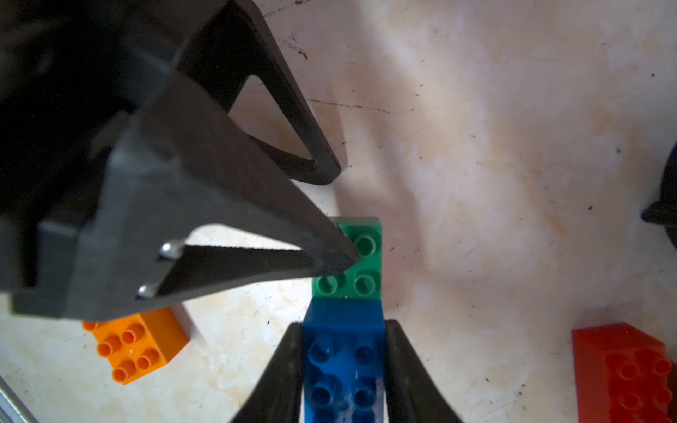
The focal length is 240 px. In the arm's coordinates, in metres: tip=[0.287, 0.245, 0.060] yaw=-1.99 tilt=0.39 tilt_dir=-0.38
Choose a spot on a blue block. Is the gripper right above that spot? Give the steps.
Blue block: pixel (342, 351)
Spot straight below the gripper: (341, 344)
Gap right in the picture ≈ 0.001 m
Gap up in the picture ≈ 0.004 m
Picture right, in the arm's axes = (cos(yaw), sin(yaw)) = (cos(-1.99), sin(-1.99)) = (-0.407, -0.913)
Picture up, in the arm's axes = (-sin(yaw), cos(yaw)) = (0.913, -0.407)
Move = gap right × picture right + gap up × picture up = 0.001 × (-0.407, -0.913) + 0.004 × (0.913, -0.407) = (0.003, -0.003) m
New position = tip + move = (0.287, 0.245) + (0.003, -0.003) = (0.290, 0.242) m
Distance to move = √(0.003² + (-0.003)²) = 0.004 m
Lined up (within 0.02 m)? 0.004 < 0.02, so yes
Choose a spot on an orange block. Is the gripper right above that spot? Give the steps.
Orange block: pixel (135, 348)
Spot straight below the gripper: (341, 344)
Gap right in the picture ≈ -0.121 m
Gap up in the picture ≈ -0.029 m
Picture right, in the arm's axes = (cos(yaw), sin(yaw)) = (cos(-1.99), sin(-1.99)) = (-0.407, -0.913)
Picture up, in the arm's axes = (-sin(yaw), cos(yaw)) = (0.913, -0.407)
Move = gap right × picture right + gap up × picture up = -0.121 × (-0.407, -0.913) + (-0.029) × (0.913, -0.407) = (0.023, 0.122) m
New position = tip + move = (0.287, 0.245) + (0.023, 0.122) = (0.310, 0.367) m
Distance to move = √(0.023² + 0.122²) = 0.124 m
Lined up (within 0.02 m)? 0.124 ≥ 0.02, so no
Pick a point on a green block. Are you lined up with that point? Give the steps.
Green block: pixel (364, 256)
Spot straight below the gripper: (341, 344)
Gap right in the picture ≈ 0.010 m
Gap up in the picture ≈ 0.032 m
Picture right, in the arm's axes = (cos(yaw), sin(yaw)) = (cos(-1.99), sin(-1.99)) = (-0.407, -0.913)
Picture up, in the arm's axes = (-sin(yaw), cos(yaw)) = (0.913, -0.407)
Move = gap right × picture right + gap up × picture up = 0.010 × (-0.407, -0.913) + 0.032 × (0.913, -0.407) = (0.025, -0.022) m
New position = tip + move = (0.287, 0.245) + (0.025, -0.022) = (0.312, 0.223) m
Distance to move = √(0.025² + (-0.022)²) = 0.033 m
Lined up (within 0.02 m)? 0.033 ≥ 0.02, so no
